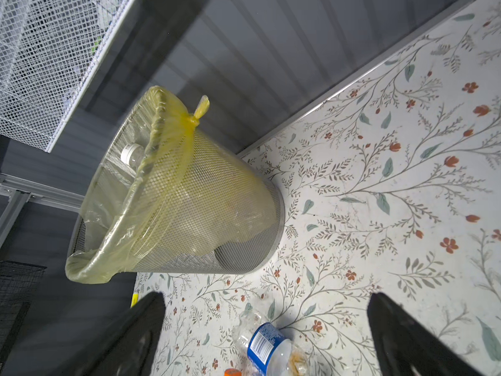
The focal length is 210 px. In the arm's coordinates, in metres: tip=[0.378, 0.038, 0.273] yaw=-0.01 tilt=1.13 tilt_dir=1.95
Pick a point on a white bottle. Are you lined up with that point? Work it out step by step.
White bottle: pixel (276, 357)
Where the gripper would land if lowered vertically: (395, 313)
Gap right in the image: about -0.154 m
Gap up in the image: about -0.051 m
Image right, in the arm's axes = (cos(yaw), sin(yaw)) = (cos(-0.01), sin(-0.01)) = (1.000, -0.010)
Image up, in the arm's axes = (-sin(yaw), cos(yaw)) = (0.010, 1.000)
Move = gap right * image right + gap up * image up = -0.154 * (1.000, -0.010) + (-0.051) * (0.010, 1.000) = (-0.155, -0.049) m
New position = tip + move = (0.378, 0.038) + (-0.155, -0.049) = (0.223, -0.011) m
Length of the move = sqrt((-0.155)^2 + (-0.049)^2) = 0.163 m
Lined up (within 0.02 m)? 0.163 >= 0.02, so no
